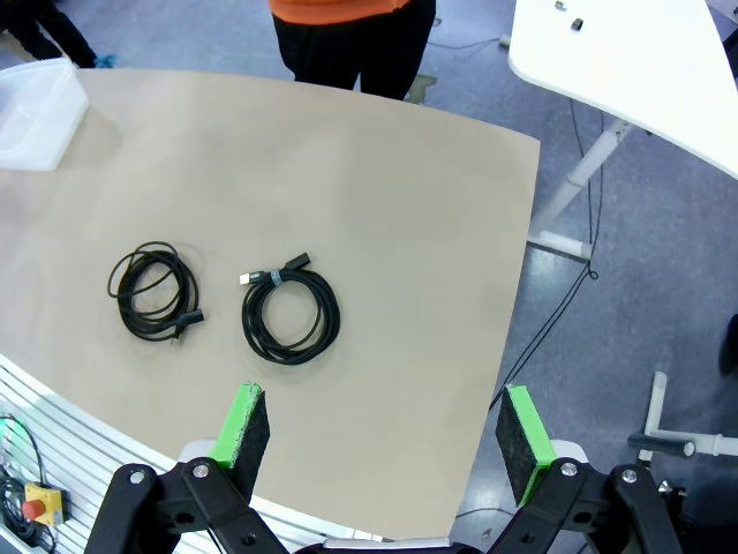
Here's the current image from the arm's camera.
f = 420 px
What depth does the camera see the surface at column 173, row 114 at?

Maybe 62.0 cm.

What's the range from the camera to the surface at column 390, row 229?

Depth: 55.7 cm.

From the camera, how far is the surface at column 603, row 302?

It's 141.7 cm away.

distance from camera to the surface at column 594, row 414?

133.0 cm.

